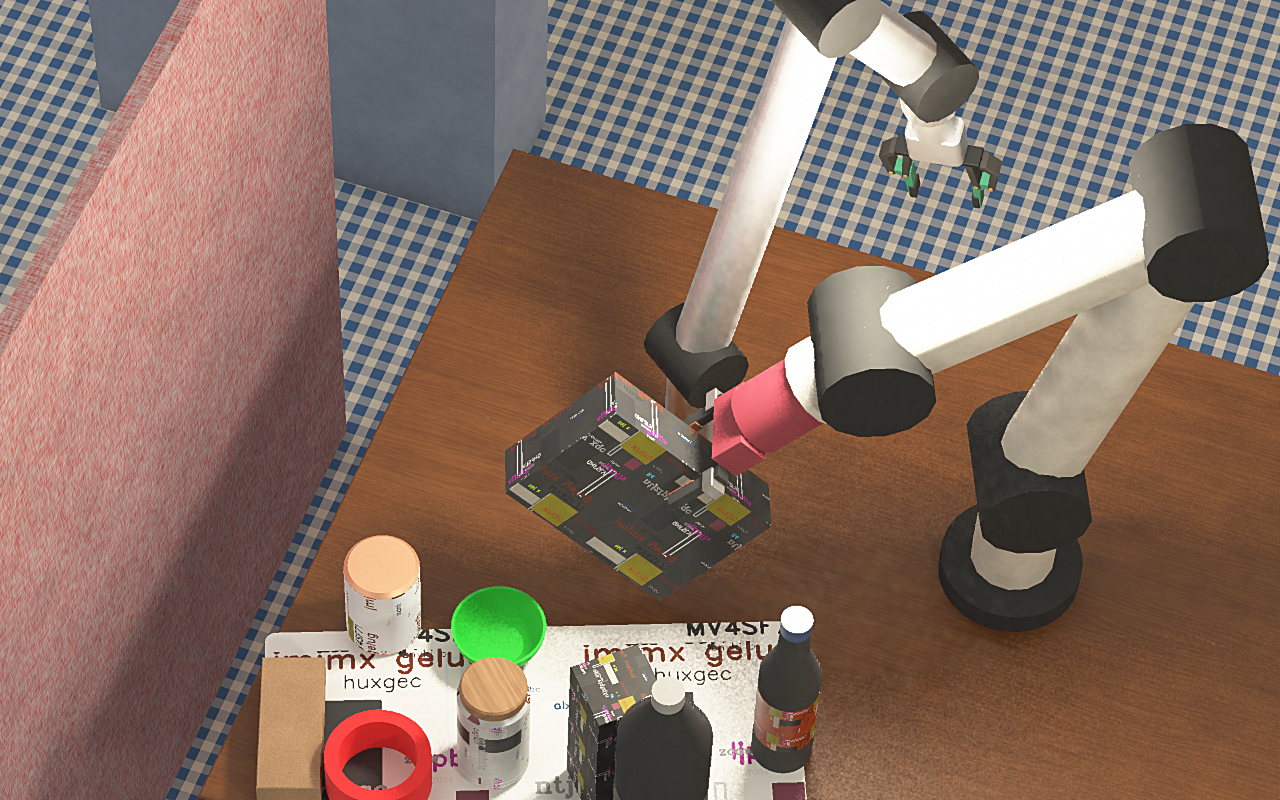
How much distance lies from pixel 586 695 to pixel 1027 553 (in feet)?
1.633

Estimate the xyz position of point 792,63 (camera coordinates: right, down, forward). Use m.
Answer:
(0.140, -0.308, 3.555)

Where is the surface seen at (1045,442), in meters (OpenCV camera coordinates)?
(0.384, 0.040, 3.680)

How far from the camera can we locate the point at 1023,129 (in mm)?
5127

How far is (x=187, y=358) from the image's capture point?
4.058 metres

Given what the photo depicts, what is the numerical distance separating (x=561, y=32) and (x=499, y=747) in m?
1.719

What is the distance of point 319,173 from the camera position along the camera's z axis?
433.9 centimetres

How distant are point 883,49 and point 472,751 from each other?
77.3 cm

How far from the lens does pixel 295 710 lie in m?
3.765

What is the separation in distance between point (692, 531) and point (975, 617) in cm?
32.0

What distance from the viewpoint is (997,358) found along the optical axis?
4.084 metres

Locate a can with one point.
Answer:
(382, 594)

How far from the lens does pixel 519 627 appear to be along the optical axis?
3860mm

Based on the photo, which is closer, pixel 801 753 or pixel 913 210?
pixel 801 753

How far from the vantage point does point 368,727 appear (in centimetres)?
374.8

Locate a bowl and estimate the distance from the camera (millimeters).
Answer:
[499,625], 3863 millimeters

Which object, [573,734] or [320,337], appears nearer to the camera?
[573,734]

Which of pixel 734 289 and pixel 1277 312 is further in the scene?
pixel 1277 312

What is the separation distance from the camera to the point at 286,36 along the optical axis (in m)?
4.059
